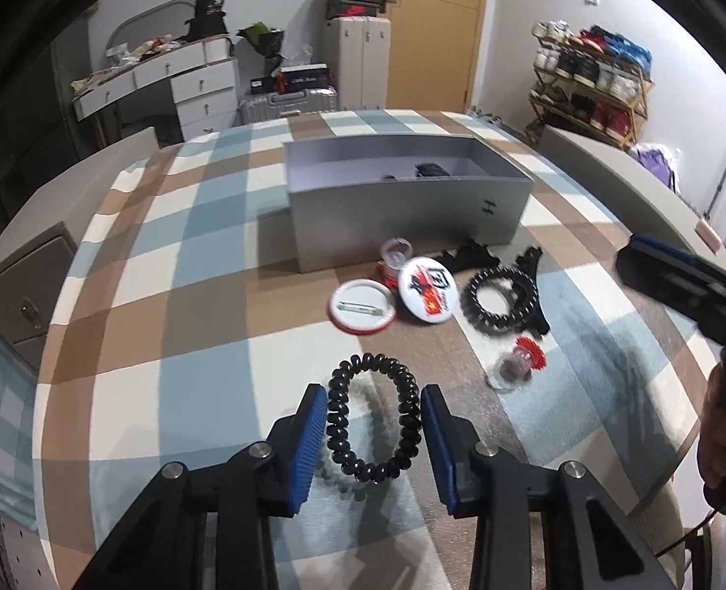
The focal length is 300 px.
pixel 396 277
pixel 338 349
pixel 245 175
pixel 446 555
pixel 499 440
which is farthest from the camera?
pixel 245 175

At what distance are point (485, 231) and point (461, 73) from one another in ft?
8.152

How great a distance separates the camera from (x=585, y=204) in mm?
326

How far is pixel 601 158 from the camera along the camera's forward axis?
0.364 metres

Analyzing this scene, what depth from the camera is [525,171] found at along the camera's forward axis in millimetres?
369

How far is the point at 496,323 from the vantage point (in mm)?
176

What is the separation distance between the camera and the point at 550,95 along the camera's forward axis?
1.126 m

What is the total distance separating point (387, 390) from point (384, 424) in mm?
20

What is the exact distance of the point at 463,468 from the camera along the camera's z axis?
0.222 ft

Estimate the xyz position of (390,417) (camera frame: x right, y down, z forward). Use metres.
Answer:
(0.014, 0.062, 0.144)

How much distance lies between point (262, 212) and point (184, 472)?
245mm

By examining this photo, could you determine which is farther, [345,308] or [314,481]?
[345,308]

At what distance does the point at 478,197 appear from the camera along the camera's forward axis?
0.198m

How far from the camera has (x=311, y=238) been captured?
0.626 ft

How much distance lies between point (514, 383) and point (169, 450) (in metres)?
0.202

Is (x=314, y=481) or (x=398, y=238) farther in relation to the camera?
(x=398, y=238)

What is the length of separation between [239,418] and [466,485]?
0.121m

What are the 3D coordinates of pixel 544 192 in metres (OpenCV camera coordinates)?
(0.236, -0.141, 0.330)

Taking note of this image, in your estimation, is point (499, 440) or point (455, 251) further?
point (455, 251)

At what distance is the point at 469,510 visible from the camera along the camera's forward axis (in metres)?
0.059

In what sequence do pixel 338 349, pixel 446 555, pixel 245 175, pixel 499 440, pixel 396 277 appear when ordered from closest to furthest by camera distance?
pixel 446 555 < pixel 499 440 < pixel 338 349 < pixel 396 277 < pixel 245 175

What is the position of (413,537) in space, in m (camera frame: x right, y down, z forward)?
(0.022, 0.109, 0.102)

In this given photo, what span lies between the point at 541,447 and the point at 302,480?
0.133 m
